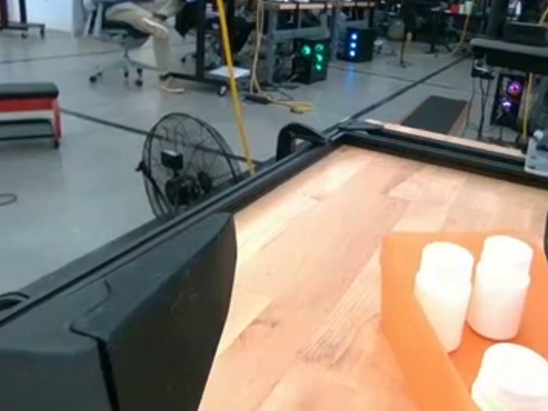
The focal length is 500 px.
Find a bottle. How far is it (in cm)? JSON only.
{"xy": [441, 290], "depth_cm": 33.9}
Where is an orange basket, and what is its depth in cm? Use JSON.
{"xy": [437, 371], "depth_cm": 29.2}
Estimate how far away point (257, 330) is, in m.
0.37
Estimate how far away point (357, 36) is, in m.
5.43
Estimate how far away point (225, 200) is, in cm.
54.6
